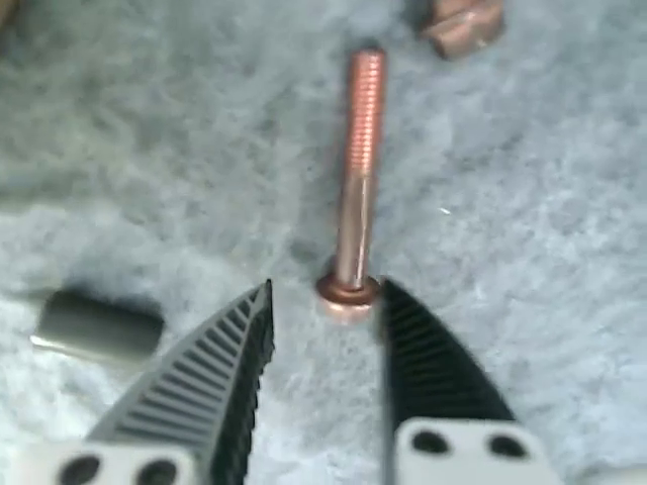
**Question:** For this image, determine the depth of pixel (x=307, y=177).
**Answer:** 12.8 cm

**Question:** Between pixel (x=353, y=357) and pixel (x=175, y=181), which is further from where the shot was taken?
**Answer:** Pixel (x=353, y=357)

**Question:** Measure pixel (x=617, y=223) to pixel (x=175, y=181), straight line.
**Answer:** 13.1 cm

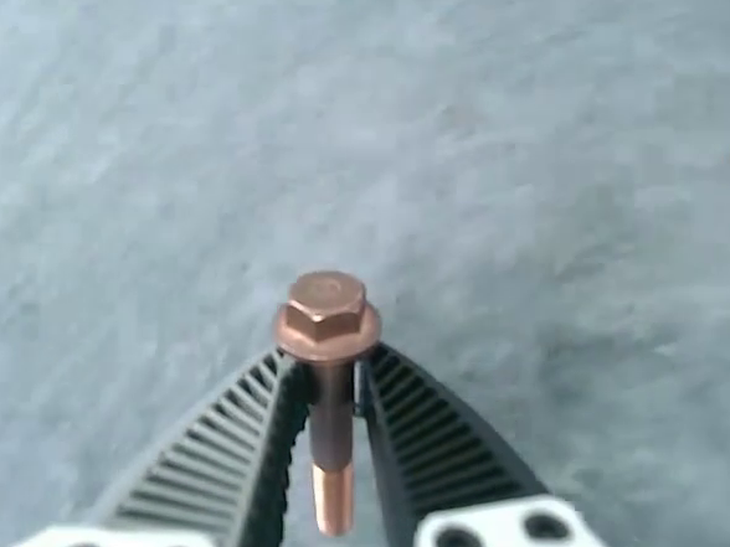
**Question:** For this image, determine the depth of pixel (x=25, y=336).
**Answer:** 20.4 cm

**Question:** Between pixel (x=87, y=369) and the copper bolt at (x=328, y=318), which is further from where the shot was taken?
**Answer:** Pixel (x=87, y=369)

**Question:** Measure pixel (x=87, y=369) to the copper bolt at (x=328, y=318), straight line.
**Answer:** 12.9 cm

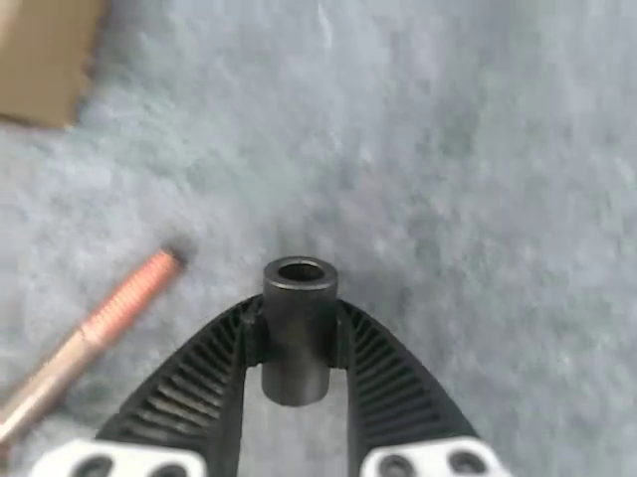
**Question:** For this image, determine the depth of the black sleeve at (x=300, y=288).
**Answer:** 10.6 cm

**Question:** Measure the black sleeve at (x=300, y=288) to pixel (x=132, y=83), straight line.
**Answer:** 7.3 cm

